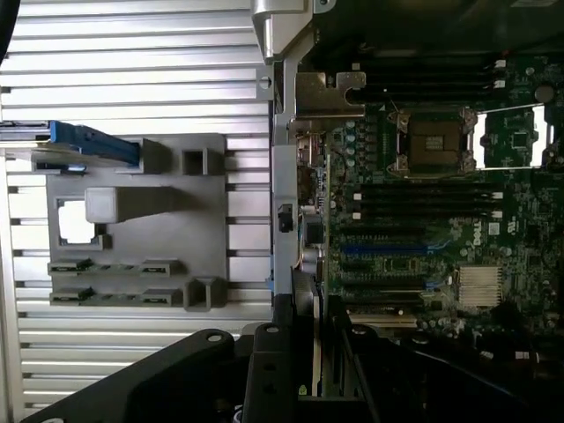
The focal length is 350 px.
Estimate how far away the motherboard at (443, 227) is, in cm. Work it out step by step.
Real span ≈ 28.4 cm
Endpoints: (443, 75), (443, 332)
Span in pixels = 332 - 75 = 257 px
Depth = focal length × real span / span in pixels = 350 × 28.4 / 257 = 38.7 cm
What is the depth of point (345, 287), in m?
0.394
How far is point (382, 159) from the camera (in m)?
0.379
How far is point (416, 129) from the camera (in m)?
0.373
